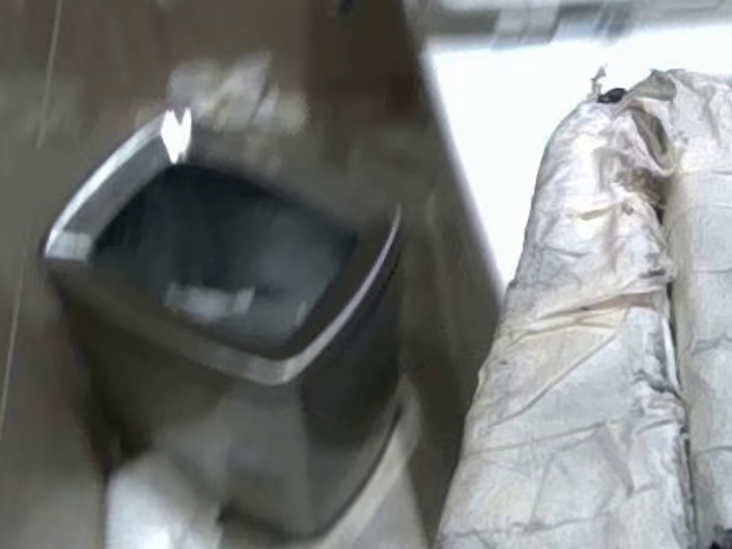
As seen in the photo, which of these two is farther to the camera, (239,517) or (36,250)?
(239,517)

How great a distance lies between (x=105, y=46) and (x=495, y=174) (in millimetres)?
564

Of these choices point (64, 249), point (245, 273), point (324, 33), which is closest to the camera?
point (64, 249)

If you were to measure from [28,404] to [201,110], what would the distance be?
0.501 metres

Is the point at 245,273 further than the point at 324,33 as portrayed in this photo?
No

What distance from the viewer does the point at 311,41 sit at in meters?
1.121

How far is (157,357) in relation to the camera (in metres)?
0.751

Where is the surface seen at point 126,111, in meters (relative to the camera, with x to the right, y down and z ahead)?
(-0.242, -0.171, 1.149)

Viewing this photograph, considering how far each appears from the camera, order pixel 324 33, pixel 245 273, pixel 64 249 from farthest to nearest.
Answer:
pixel 324 33 → pixel 245 273 → pixel 64 249

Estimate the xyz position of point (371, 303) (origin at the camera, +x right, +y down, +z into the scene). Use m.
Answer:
(0.007, 0.019, 0.752)

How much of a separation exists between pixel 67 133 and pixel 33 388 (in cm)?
23.1

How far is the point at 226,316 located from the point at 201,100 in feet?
1.283

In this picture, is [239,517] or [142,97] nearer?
[239,517]

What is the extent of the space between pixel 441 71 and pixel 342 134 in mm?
532

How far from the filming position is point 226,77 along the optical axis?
115.1cm

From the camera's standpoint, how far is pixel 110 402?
871mm

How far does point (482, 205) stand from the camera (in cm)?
62.4

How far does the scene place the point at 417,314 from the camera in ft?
3.535

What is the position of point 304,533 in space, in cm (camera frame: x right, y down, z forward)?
(-4.6, 21.4, 93.1)

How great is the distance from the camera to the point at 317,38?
1.117 meters

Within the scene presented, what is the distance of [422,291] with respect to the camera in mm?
1095

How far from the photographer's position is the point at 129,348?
0.762 meters

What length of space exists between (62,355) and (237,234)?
15.6 centimetres
